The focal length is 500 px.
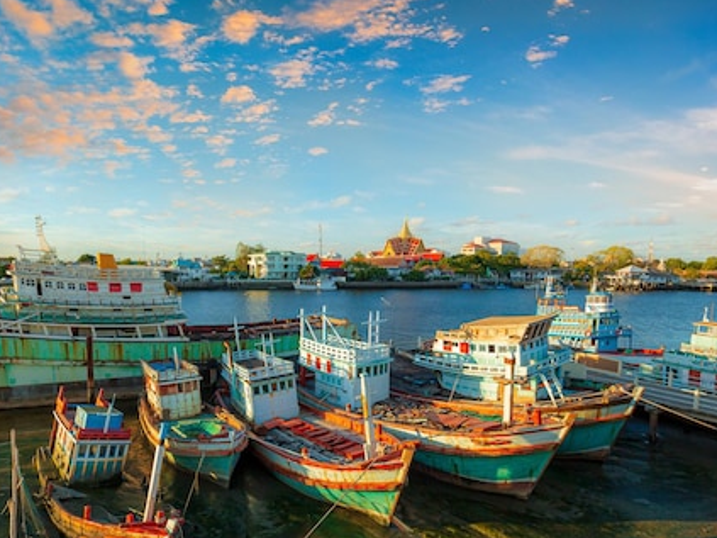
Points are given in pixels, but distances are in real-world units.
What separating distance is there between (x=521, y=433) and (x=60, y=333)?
31.7m

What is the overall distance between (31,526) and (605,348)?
4374cm

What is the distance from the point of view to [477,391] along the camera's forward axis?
3038 cm

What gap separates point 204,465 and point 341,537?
24.9 feet

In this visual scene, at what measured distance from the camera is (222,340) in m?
40.0

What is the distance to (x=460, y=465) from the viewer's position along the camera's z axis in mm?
22287

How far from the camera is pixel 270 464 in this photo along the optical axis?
73.5ft

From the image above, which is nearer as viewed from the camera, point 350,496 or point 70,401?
point 350,496

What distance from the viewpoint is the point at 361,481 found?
1879 centimetres

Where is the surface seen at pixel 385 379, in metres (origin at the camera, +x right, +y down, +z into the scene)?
(1.44, 6.38, 28.37)

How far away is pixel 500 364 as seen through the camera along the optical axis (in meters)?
29.5

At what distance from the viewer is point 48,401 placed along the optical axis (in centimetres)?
3324

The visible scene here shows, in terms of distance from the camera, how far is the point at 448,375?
31.4 meters

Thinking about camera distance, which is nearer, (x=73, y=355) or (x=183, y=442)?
(x=183, y=442)

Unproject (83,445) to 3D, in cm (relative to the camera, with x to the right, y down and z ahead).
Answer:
(-1230, 795, 2072)

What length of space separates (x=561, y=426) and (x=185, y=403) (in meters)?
18.6

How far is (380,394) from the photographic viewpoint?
28.1 metres

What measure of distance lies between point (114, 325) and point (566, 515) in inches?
1242

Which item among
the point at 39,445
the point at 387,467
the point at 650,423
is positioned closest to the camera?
the point at 387,467

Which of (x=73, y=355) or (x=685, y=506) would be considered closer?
(x=685, y=506)

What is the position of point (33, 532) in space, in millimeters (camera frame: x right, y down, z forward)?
(-12073, 9799, 16793)

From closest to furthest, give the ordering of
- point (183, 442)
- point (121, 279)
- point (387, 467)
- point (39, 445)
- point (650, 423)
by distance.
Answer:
point (387, 467)
point (183, 442)
point (39, 445)
point (650, 423)
point (121, 279)

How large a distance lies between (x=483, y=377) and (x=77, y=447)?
21.8 m
